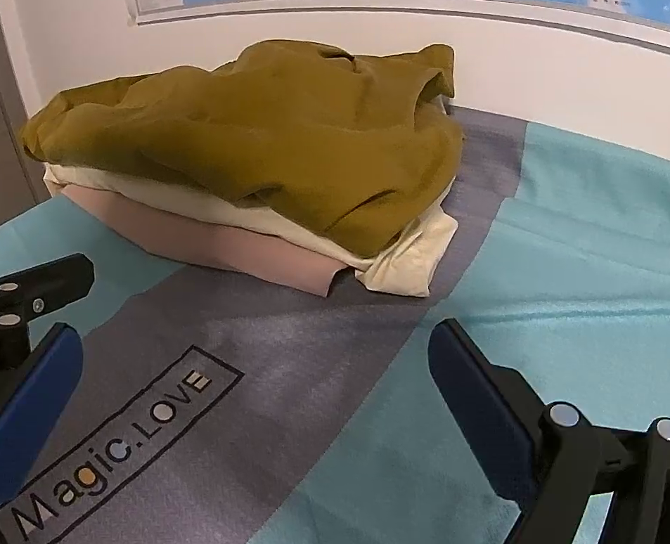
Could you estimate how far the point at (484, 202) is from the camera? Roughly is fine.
32 cm
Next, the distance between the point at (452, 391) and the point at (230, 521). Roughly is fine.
11 cm
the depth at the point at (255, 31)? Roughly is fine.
43 cm
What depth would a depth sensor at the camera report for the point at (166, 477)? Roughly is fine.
17 cm
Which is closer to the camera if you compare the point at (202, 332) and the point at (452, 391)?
The point at (452, 391)
